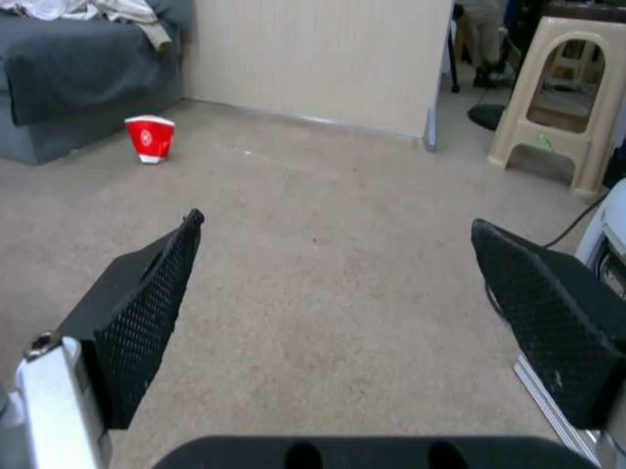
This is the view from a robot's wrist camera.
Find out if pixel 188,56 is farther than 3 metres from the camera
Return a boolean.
False
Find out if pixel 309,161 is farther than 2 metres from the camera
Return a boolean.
False
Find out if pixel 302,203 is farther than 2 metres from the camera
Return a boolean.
False
